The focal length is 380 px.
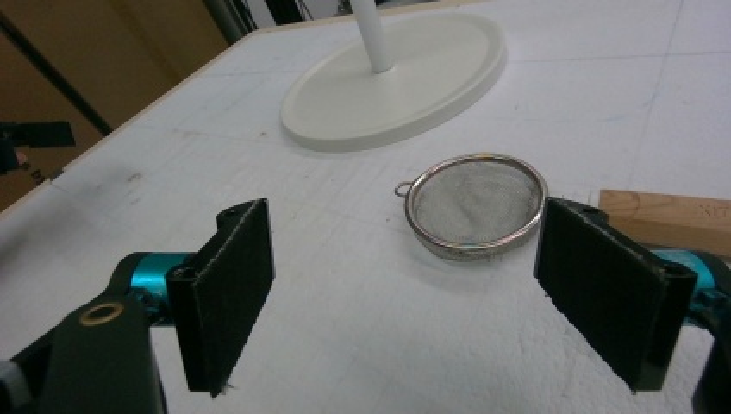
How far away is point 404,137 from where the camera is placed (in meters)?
0.268

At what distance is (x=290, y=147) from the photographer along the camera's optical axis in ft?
1.051

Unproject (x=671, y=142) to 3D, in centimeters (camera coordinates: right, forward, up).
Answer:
(15.3, 18.6, 3.2)

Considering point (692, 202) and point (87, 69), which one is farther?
point (87, 69)

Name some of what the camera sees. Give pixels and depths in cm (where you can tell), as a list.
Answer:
- handle [664,211]: 14.3 cm
- small ring [402,188]
- bowl [476,204]: 20.1 cm

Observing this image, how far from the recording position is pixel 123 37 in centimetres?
163.4

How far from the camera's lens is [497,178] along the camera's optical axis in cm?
20.9

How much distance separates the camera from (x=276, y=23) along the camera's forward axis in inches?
55.39

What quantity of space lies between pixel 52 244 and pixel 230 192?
0.199 metres

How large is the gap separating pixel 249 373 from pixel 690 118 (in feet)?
0.841

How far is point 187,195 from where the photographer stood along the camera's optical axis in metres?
0.326

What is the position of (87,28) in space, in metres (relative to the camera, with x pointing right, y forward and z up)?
(-1.159, 1.548, 0.741)

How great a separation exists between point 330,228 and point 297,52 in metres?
0.355

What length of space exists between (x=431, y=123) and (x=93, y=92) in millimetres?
1868

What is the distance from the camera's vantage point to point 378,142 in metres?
0.271

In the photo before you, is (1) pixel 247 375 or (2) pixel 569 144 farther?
(2) pixel 569 144

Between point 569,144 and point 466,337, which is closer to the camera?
point 466,337

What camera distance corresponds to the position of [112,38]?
1611 mm
